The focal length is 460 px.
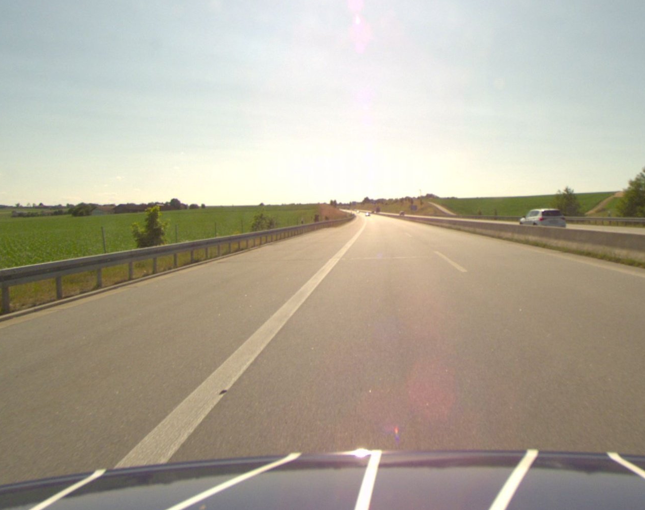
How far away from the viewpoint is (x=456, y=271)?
478 inches

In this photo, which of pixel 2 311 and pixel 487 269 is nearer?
pixel 2 311

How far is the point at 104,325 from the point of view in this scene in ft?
26.0

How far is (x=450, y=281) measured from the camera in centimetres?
1041

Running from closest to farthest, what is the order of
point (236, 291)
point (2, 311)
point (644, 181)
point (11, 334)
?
point (11, 334) → point (2, 311) → point (236, 291) → point (644, 181)

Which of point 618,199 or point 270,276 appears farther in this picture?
point 618,199

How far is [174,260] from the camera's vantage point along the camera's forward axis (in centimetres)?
1737

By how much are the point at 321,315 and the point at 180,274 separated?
323 inches

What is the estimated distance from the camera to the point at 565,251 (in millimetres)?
15273

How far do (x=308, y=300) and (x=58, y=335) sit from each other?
158 inches

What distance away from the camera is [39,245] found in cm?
7893

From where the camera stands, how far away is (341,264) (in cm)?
1510

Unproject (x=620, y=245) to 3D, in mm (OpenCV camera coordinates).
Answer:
(8586, -265, 12316)

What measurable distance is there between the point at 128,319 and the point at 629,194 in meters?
46.9

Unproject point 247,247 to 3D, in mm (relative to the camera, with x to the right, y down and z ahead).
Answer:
(-3644, -421, 23942)

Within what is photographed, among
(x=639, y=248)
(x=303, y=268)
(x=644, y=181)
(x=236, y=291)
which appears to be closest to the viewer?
(x=236, y=291)

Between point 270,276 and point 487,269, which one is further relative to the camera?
point 270,276

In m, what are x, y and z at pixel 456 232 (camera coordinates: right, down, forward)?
(9.51, -1.55, 31.26)

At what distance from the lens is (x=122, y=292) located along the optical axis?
1163 centimetres

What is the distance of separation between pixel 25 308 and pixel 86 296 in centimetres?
125

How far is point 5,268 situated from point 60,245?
28024 millimetres

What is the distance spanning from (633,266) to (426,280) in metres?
5.72

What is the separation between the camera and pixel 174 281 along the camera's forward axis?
12794mm
